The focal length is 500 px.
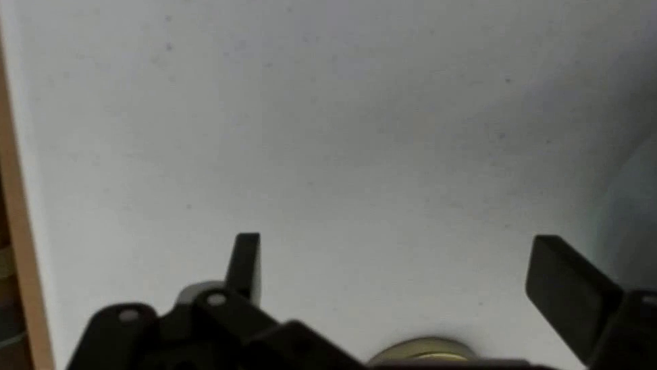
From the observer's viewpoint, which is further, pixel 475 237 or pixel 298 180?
pixel 475 237

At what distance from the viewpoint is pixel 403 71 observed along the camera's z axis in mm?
171

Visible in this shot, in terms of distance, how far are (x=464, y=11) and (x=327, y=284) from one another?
11.6cm

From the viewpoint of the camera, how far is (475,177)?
0.640ft

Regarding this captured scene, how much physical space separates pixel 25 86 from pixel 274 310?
124mm

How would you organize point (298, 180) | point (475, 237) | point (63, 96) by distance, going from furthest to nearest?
point (475, 237)
point (298, 180)
point (63, 96)

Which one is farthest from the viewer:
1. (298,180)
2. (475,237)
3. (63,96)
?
(475,237)

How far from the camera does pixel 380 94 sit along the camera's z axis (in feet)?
0.57

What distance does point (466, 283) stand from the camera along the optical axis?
0.22 metres

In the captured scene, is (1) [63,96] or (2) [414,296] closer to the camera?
(1) [63,96]

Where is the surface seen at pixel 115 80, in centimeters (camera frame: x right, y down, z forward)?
(-6.8, -3.3, 15.6)

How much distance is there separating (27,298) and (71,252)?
0.07 metres

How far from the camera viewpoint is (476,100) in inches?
7.10

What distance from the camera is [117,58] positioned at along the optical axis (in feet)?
0.50

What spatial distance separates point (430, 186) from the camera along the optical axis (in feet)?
0.64

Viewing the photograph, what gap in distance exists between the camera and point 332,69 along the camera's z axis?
0.545ft

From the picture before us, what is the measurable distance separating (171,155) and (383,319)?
0.12 metres

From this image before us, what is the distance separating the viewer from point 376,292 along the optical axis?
0.21 meters

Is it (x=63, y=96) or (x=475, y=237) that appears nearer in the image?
(x=63, y=96)

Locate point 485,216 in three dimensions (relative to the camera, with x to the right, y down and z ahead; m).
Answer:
(0.064, 0.013, 0.205)

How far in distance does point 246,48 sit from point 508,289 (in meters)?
0.15

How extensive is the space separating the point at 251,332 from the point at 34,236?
121 millimetres

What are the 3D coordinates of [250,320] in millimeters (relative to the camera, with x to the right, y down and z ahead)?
(-17, 29, 105)
